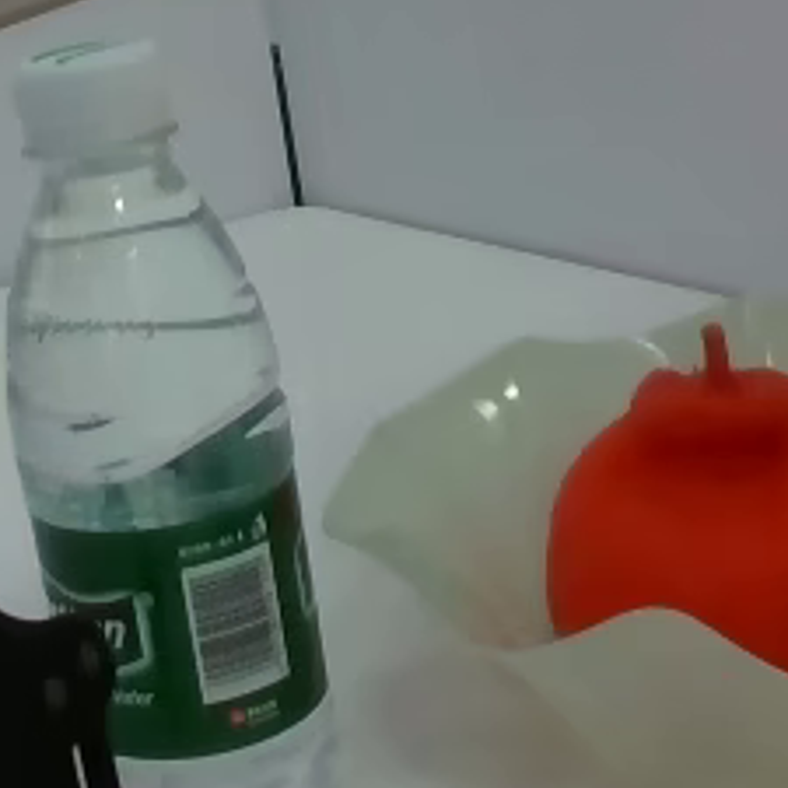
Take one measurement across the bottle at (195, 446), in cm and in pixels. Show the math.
Real size ~ 5.7 cm
Edge pixels: (24, 478), (289, 430)
Size in the image = sqrt((289 - 24)**2 + (478 - 430)**2) = 269 px
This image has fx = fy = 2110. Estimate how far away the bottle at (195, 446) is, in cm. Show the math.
Distance from the camera = focal length * real size / size in the image = 2110 * 5.7 / 269 = 44.7 cm
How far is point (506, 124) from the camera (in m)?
0.878
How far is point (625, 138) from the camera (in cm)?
81.3
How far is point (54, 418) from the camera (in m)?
0.440
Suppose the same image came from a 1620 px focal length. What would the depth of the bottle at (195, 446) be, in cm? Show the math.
Distance from the camera = focal length * real size / size in the image = 1620 * 5.7 / 269 = 34.3 cm
